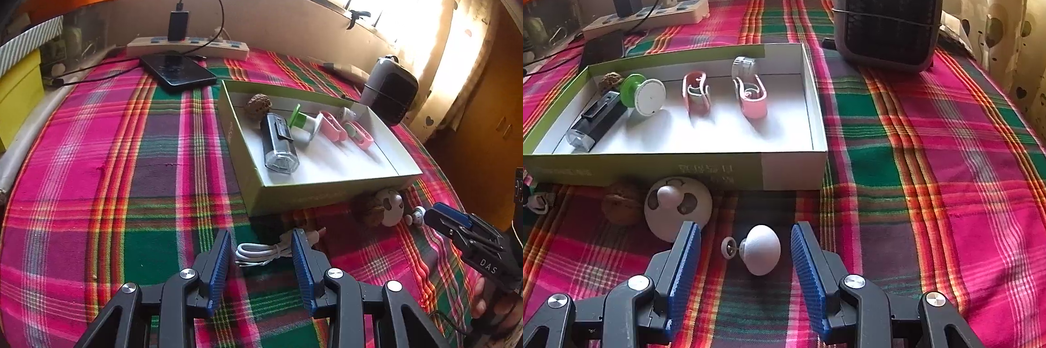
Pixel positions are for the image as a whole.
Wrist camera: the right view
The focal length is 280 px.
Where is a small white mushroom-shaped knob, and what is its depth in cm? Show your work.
Pixel: (761, 249)
Edges: (747, 269), (775, 232)
Apparent size = sqrt((775 - 747)^2 + (269 - 232)^2) = 46 px
Actual size: about 2.3 cm
Depth = focal length * actual size / apparent size = 280 * 2.3 / 46 = 14.0 cm
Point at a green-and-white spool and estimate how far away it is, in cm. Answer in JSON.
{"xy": [643, 93], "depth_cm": 22.8}
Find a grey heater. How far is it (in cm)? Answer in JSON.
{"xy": [889, 6], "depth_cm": 21.9}
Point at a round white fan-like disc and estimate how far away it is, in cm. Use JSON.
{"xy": [677, 206], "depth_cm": 15.3}
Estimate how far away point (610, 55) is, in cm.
35.2
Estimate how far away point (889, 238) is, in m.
0.145
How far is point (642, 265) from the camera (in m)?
0.149
